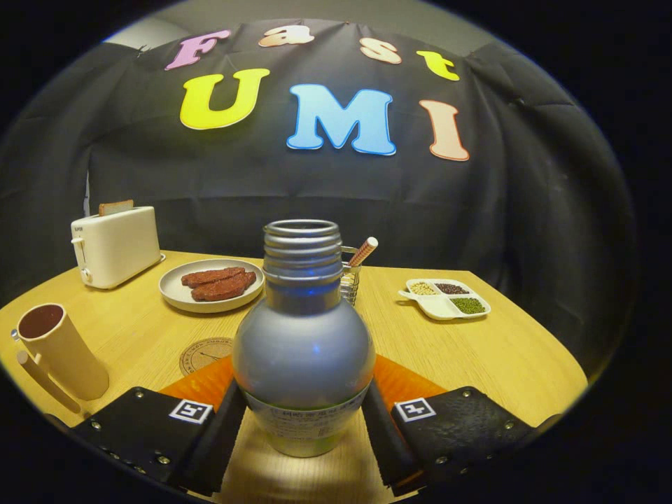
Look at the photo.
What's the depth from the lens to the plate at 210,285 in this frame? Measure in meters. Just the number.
0.348
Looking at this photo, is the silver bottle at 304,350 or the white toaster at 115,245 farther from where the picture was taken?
white toaster
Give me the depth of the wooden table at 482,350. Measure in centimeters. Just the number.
26.7
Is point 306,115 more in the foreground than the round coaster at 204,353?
no
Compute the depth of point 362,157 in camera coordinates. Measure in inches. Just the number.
24.8
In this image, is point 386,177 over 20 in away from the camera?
yes
